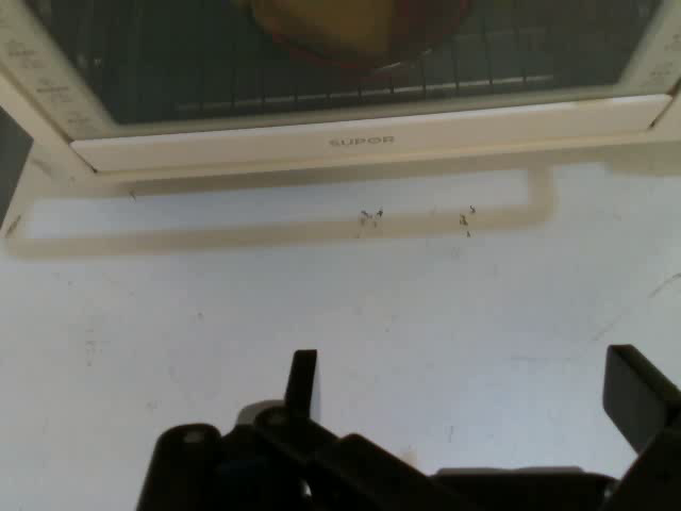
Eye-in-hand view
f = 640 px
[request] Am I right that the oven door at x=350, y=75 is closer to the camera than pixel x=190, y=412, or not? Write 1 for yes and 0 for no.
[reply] 1
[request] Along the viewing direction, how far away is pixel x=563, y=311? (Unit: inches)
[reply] 17.5 in.
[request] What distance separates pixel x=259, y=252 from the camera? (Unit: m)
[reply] 0.481 m.
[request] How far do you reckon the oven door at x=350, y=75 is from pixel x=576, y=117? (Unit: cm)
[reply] 14.3 cm.
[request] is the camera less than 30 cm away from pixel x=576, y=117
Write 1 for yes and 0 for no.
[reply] 0
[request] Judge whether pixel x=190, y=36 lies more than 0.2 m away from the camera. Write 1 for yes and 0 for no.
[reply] 1
